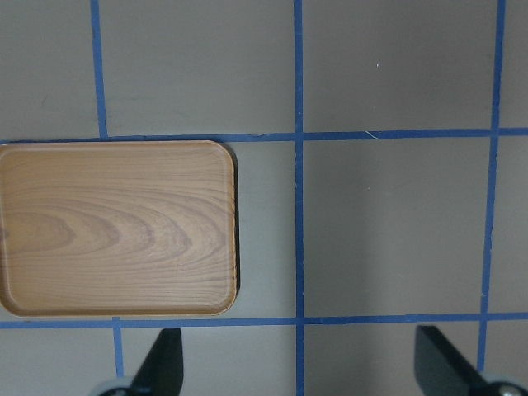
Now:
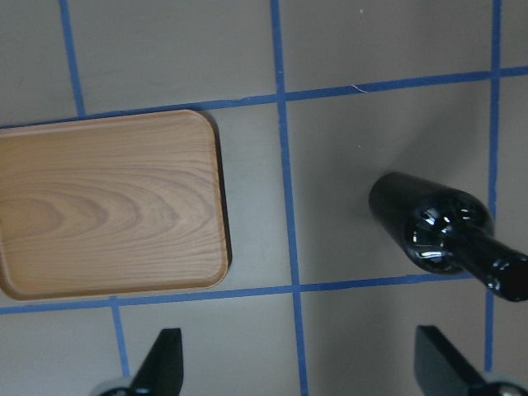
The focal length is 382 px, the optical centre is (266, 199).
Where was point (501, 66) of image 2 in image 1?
[500, 126]
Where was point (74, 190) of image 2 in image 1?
[89, 209]
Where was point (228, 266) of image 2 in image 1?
[236, 294]
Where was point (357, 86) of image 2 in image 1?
[370, 132]
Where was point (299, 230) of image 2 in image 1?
[307, 263]
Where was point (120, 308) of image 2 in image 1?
[122, 329]
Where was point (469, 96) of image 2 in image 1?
[471, 150]
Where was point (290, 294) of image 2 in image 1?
[294, 325]
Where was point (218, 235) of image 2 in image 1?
[228, 263]
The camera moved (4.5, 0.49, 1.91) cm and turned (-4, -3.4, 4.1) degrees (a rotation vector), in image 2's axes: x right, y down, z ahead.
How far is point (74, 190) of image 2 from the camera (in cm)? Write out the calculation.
Match in image 1: (89, 209)
Lens distortion: small
With the camera's turn undone = (89, 209) rotated by (4, 3.4, -4.1) degrees = (116, 194)
Shift in x = 116 - 74 = 42 px
Pixels from centre = 116 - 266 = -150 px
Depth = (focal length * move right - pixels from centre * move ahead) / shift = (382 * 4.5 - (-150) * 1.91) / 42 = (1719 - (-286.5)) / 42 = 2005.5 / 42 = 47.8 cm
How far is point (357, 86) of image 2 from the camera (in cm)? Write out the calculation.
Match in image 1: (370, 132)
Lens distortion: small
With the camera's turn undone = (370, 132) rotated by (4, 3.4, -4.1) degrees = (390, 94)
Shift in x = 390 - 357 = 33 px
Pixels from centre = 390 - 266 = 124 px
Depth = (focal length * move right - pixels from centre * move ahead) / shift = (382 * 4.5 - 124 * 1.91) / 33 = (1719 - 236.84) / 33 = 1482.16 / 33 = 44.9 cm
